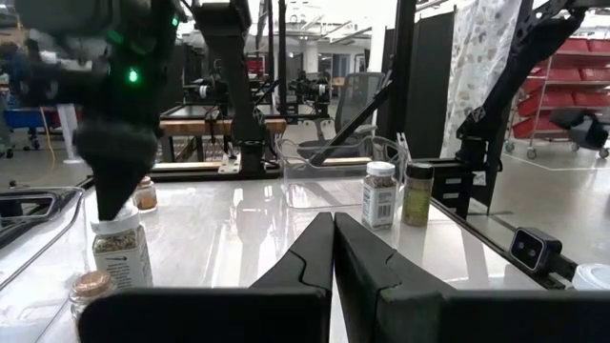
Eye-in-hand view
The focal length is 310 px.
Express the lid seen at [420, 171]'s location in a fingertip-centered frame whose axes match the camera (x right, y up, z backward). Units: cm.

[18.1, 2.4, -40.8]

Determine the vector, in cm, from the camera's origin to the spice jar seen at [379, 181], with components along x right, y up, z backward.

[11.9, -1.2, -50.5]

